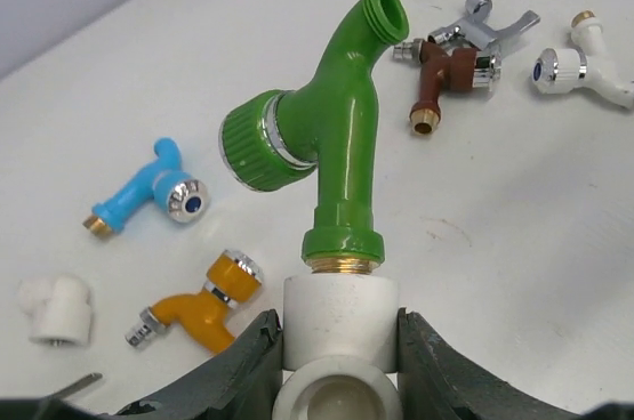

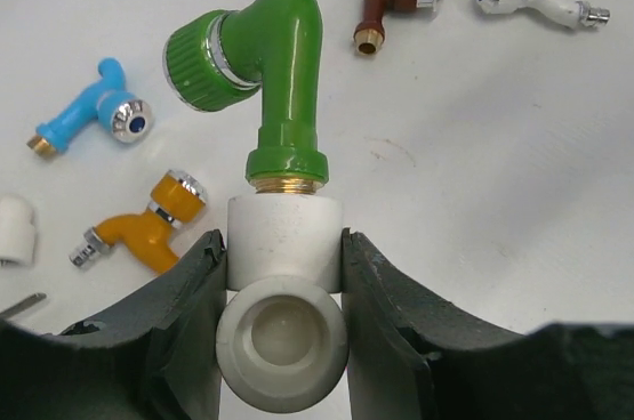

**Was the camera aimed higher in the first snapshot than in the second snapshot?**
yes

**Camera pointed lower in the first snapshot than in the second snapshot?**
no

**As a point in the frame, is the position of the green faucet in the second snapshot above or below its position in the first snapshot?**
above

